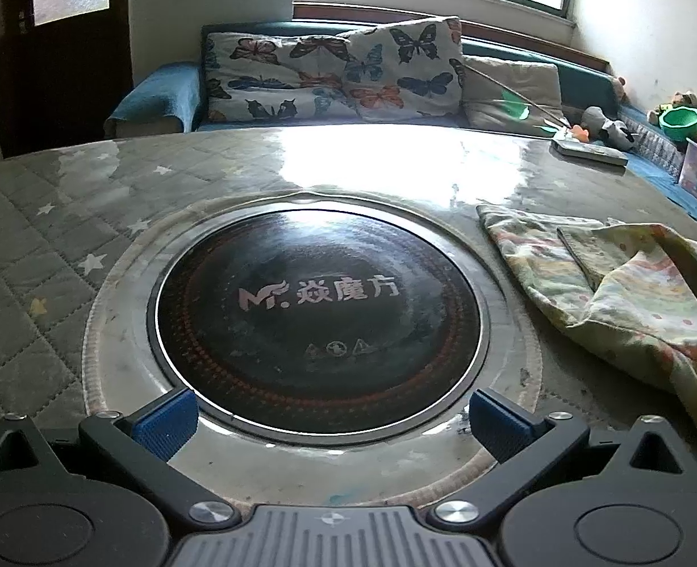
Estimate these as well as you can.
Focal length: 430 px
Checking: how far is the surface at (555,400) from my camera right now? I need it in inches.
Approx. 9.0 in.
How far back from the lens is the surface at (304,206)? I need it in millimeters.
Approx. 383 mm.
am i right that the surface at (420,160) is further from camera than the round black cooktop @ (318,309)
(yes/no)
Yes.
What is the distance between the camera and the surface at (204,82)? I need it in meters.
Approx. 1.553 m.
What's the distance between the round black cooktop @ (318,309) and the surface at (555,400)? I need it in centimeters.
Approx. 16.4 cm.
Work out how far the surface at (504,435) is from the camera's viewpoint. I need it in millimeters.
Approx. 110 mm.
